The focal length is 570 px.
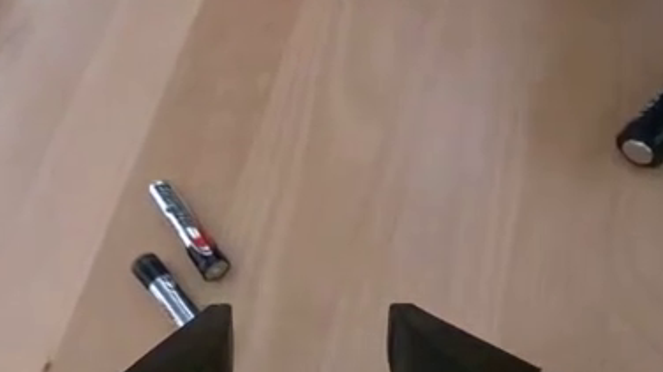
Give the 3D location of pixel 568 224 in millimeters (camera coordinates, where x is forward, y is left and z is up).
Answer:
(172, -67, -12)

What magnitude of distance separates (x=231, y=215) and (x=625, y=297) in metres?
0.121

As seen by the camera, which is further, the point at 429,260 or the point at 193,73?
the point at 193,73

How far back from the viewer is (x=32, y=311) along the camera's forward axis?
0.196 m

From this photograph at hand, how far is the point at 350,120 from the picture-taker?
20.5 cm

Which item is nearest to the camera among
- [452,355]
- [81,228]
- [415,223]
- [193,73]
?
[452,355]

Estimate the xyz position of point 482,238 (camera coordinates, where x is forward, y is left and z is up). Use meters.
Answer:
(0.175, -0.044, -0.016)

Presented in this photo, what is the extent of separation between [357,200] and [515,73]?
0.220ft

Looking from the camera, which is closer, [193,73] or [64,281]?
[64,281]

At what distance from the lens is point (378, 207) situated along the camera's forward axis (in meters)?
0.187

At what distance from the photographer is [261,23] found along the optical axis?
0.237 meters

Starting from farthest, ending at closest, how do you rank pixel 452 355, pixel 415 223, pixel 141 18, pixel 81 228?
pixel 141 18
pixel 81 228
pixel 415 223
pixel 452 355

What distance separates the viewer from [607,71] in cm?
19.2

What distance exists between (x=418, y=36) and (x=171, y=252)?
118 mm

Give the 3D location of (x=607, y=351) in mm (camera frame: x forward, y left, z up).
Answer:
(153, -71, -43)

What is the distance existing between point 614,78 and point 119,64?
0.623 ft

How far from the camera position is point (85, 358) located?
0.599 ft

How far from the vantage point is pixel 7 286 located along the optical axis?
20.5cm

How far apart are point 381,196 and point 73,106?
0.473 ft

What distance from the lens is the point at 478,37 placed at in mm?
209

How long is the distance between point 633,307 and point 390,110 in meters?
0.095

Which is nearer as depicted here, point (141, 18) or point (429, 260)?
point (429, 260)

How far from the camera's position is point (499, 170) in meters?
0.184
